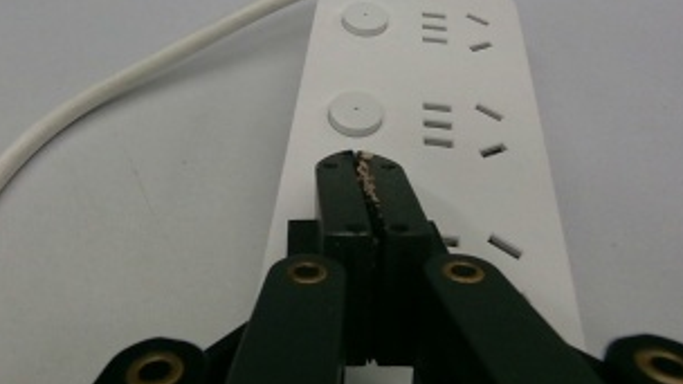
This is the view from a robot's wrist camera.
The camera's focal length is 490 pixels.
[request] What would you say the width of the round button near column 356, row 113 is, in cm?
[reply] About 1.4 centimeters.
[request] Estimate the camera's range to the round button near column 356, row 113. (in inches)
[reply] About 5.0 inches.
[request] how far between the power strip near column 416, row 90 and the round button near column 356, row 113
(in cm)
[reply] About 2.1 centimeters.
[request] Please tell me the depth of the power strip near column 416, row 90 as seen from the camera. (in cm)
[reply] About 13.6 centimeters.
